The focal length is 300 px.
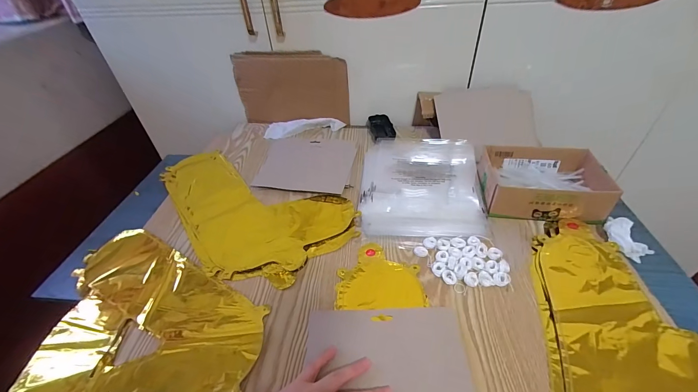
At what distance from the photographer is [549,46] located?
881 millimetres

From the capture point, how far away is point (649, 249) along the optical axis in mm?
471

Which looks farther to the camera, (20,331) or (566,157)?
(20,331)

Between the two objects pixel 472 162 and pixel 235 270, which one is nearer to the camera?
pixel 235 270

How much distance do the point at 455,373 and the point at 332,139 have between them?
22.00 inches

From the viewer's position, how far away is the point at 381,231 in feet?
1.686

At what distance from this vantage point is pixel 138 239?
52.3cm

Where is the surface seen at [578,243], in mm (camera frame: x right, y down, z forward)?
(352, 74, 461)

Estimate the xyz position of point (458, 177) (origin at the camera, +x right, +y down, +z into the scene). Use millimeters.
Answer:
(214, -37, 587)

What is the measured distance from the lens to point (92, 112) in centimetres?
104.6

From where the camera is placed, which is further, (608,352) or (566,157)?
(566,157)

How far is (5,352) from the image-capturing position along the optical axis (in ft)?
2.158

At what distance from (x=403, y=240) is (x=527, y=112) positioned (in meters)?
0.442

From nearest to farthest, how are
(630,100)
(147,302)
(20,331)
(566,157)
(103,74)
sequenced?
(147,302) < (566,157) < (20,331) < (630,100) < (103,74)

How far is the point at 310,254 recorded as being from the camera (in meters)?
0.484

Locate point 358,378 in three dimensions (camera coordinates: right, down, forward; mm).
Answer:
(11, 207, 340)

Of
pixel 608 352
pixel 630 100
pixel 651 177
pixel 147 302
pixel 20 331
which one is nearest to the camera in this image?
pixel 608 352

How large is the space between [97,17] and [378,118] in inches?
32.24

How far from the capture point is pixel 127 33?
90.8cm

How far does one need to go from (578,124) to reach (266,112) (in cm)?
92.1

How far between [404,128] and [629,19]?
24.39 inches

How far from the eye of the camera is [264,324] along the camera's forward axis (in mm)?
400

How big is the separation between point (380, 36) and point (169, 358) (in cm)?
70.0
